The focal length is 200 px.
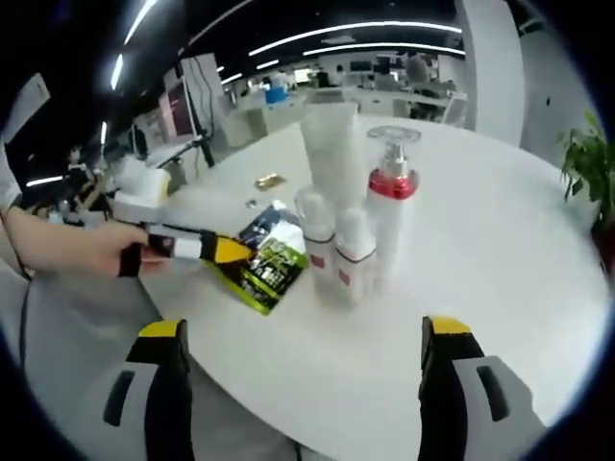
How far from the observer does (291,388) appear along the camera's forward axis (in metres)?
0.152

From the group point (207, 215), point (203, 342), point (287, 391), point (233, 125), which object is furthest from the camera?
point (233, 125)

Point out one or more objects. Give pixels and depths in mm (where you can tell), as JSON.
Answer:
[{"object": "plant", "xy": [587, 164]}, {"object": "tall white tube", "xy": [335, 158], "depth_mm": 174}]

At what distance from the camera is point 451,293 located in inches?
7.40

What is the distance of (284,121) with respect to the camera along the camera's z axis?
2.591m

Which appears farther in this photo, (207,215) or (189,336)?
(207,215)

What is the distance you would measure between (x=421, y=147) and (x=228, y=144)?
3622mm

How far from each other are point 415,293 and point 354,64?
487.2 centimetres

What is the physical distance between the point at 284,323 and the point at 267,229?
15.9 cm

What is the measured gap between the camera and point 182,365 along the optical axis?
0.062 m

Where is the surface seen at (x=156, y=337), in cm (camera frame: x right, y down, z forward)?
(-7.1, 5.1, 6.9)

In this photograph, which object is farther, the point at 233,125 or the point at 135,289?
the point at 233,125

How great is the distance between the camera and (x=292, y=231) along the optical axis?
1.020ft

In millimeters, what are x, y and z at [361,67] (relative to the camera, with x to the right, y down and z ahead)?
(1245, -3546, 3208)

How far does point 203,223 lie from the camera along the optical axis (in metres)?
0.400

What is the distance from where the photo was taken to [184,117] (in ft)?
1.848

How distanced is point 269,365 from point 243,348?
0.037m

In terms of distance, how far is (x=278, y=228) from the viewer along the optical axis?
32.3 cm
